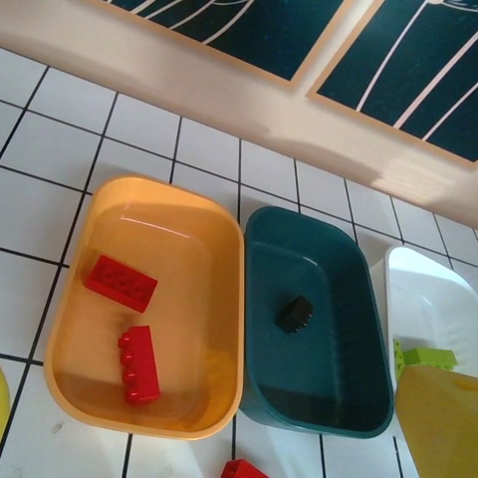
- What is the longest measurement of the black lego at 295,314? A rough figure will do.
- 0.04 m
